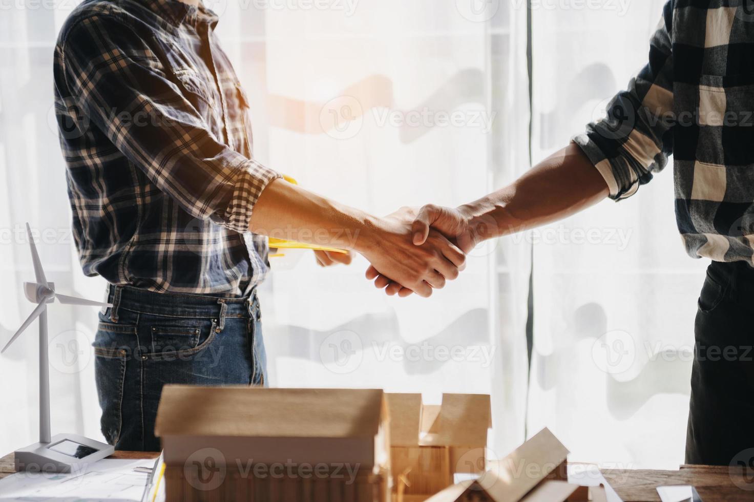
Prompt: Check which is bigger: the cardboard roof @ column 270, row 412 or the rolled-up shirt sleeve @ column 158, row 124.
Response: rolled-up shirt sleeve

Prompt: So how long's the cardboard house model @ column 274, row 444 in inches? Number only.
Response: 10

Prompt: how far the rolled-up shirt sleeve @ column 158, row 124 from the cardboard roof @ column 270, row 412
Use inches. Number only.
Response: 23

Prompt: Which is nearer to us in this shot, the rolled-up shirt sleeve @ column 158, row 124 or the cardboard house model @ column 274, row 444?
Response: cardboard house model

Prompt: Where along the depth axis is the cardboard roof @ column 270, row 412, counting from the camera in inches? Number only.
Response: 35

